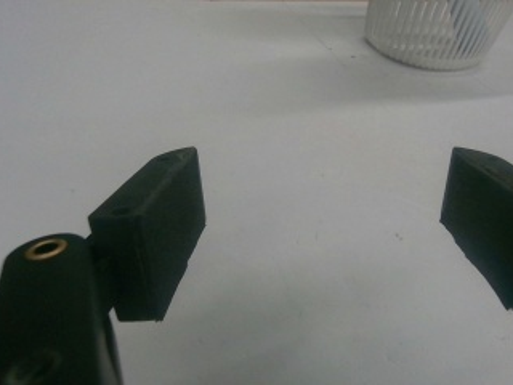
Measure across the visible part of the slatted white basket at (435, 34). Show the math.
True size: about 11.6 cm
Opposite edges: (366, 35), (496, 35)
Size in the image = 496 - 366 = 130 px
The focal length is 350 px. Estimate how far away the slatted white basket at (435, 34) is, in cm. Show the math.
Depth = focal length * true size / size in the image = 350 * 11.6 / 130 = 31.2 cm
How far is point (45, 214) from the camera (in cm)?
15.6
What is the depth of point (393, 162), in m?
0.22
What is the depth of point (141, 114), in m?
0.22
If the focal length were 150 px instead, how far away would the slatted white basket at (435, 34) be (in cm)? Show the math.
Depth = focal length * true size / size in the image = 150 * 11.6 / 130 = 13.4 cm
